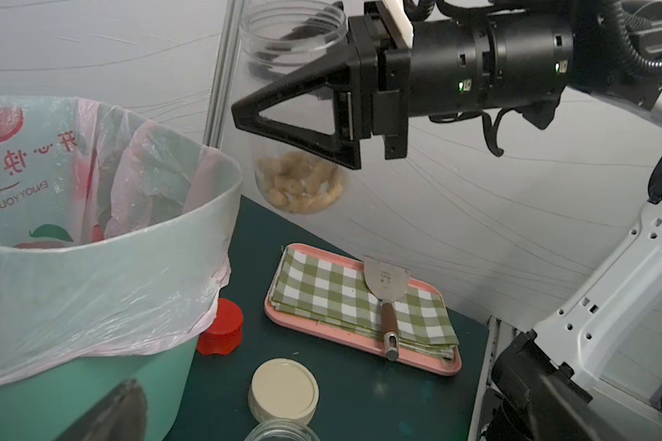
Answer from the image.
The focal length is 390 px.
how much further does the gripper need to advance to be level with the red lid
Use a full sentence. Ignoring sideways offset, the red lid is ahead of the fingertips along the gripper's axis by 28.1 centimeters.
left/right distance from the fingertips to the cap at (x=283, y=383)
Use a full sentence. To line the gripper up with the cap at (x=283, y=383), it needs to move 6.2 centimeters left.
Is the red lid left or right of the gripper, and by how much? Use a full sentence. Seen from the wrist camera, the red lid is offset from the fingertips by 14.0 centimeters left.
